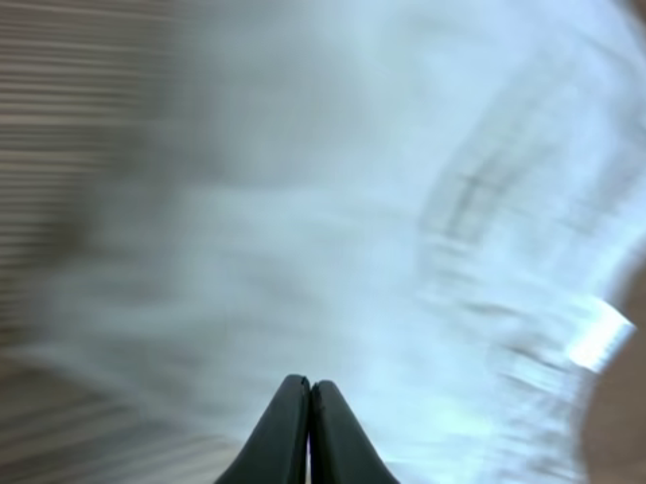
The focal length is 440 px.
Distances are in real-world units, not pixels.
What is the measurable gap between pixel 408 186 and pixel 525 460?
0.190 metres

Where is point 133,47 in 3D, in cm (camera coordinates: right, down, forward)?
(-7.9, -8.1, 18.0)

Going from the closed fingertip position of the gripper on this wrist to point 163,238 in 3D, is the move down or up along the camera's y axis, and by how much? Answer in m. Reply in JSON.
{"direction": "up", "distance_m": 0.035}

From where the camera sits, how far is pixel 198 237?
196 mm

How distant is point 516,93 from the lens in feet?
0.804

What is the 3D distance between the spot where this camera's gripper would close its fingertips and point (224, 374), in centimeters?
12.2

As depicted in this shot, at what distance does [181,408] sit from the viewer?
0.200 meters

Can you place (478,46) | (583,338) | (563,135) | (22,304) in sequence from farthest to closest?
1. (583,338)
2. (563,135)
3. (478,46)
4. (22,304)

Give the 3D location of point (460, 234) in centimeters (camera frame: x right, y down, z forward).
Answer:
(7.5, -0.4, 24.2)

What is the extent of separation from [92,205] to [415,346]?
0.174 m

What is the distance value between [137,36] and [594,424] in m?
0.348

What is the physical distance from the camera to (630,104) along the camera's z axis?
10.79 inches

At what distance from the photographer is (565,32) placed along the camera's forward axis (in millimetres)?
253

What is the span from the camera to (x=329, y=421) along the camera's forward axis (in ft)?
0.234

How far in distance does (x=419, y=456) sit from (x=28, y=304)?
0.212 metres

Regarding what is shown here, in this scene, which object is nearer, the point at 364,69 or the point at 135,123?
the point at 135,123

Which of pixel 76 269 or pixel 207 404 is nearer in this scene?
pixel 76 269

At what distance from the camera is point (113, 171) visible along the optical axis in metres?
0.182

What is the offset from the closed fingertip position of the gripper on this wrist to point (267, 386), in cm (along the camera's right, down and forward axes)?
(-2.4, 3.7, 11.8)

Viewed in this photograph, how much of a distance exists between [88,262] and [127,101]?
0.229ft

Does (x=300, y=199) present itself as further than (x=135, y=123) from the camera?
Yes

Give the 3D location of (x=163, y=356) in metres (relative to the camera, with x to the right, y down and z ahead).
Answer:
(-0.072, 0.052, 0.195)

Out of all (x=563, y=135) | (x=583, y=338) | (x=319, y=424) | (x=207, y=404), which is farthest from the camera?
(x=583, y=338)

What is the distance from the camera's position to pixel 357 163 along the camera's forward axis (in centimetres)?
21.8

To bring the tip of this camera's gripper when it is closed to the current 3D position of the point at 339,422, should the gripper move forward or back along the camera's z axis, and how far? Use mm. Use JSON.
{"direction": "back", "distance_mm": 24}

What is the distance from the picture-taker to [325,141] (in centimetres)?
21.1

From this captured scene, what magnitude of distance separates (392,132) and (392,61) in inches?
1.38
